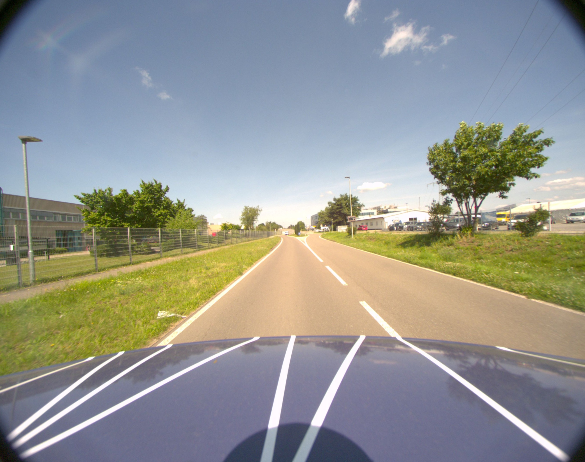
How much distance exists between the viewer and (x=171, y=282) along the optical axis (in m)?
7.25

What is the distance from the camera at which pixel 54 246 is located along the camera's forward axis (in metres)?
7.60

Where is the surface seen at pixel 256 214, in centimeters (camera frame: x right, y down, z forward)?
(-936, -466, 5162)

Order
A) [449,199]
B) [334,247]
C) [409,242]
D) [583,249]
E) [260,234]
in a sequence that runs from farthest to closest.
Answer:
[260,234], [334,247], [409,242], [449,199], [583,249]

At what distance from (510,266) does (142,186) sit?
30752 mm

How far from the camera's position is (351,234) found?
29169mm

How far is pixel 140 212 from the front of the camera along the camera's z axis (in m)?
21.5

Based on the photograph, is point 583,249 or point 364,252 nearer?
point 583,249

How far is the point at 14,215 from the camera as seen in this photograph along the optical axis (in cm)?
3318

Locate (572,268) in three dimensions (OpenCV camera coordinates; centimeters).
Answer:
(852, 107, 627)

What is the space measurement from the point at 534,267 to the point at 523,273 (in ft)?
2.18

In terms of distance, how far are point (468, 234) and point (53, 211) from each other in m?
62.0

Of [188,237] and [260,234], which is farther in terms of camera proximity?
[260,234]

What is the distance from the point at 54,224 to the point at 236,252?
153ft

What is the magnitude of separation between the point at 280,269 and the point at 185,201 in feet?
118

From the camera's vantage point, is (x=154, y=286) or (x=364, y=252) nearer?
(x=154, y=286)

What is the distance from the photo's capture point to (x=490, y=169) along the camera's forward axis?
32.4 feet

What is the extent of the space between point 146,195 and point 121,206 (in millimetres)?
2800

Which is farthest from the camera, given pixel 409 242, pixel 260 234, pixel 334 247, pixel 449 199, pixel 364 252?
pixel 260 234

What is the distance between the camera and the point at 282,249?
19.4 metres

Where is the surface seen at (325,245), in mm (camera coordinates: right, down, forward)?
(3492, 1307, 22478)

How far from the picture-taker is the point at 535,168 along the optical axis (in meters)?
10.2

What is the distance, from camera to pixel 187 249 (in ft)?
67.7
